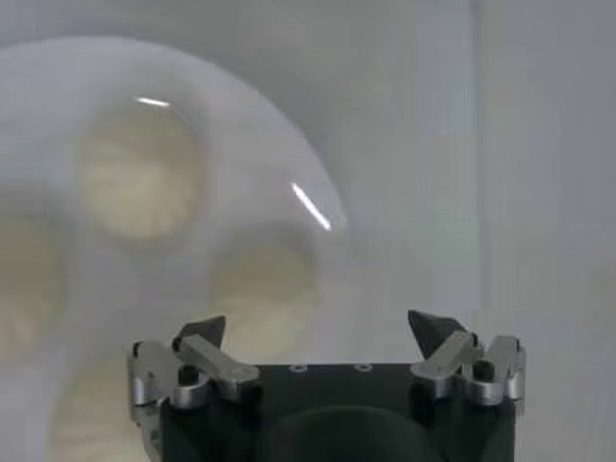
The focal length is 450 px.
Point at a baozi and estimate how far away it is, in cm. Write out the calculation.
Pixel: (140, 186)
Opposite edges: (98, 122), (184, 224)
Apparent span = sqrt((184 - 98)**2 + (224 - 122)**2) = 133 px
Real span ~ 8.4 cm
Depth = focal length * real span / apparent span = 450 * 8.4 / 133 = 28.4 cm
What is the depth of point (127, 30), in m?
0.303
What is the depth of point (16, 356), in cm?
24.9
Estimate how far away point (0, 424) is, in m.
0.241
